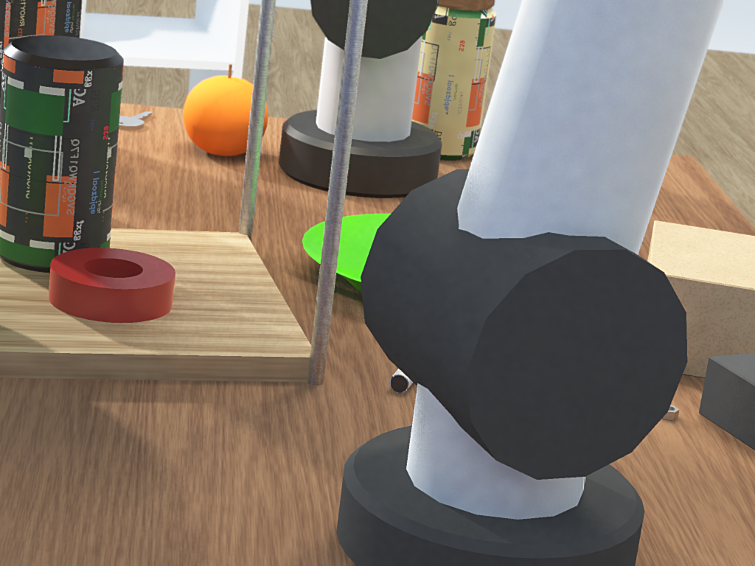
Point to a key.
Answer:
(133, 121)

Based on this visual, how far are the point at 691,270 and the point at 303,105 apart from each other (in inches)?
140.80

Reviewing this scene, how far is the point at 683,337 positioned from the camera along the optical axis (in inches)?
31.47

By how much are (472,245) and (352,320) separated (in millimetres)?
339

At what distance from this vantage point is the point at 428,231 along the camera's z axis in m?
0.82

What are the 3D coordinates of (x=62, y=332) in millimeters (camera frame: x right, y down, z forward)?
(-162, 26, 1018)

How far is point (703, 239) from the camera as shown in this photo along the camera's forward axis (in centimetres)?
116.4

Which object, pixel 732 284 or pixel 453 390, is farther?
pixel 732 284

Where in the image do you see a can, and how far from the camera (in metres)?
(57, 147), 1.075 metres

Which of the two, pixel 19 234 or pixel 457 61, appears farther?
pixel 457 61

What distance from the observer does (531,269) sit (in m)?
0.76

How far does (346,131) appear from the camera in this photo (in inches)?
38.73

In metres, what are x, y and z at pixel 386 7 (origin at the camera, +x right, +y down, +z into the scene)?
(0.006, -0.186, 1.329)

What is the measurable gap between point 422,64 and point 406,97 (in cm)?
9.1

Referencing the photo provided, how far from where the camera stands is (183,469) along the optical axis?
0.91 meters

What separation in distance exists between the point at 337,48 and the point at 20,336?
43.3cm

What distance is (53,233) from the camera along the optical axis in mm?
1091

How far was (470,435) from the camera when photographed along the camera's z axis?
2.637 ft

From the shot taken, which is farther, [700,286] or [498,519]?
[700,286]
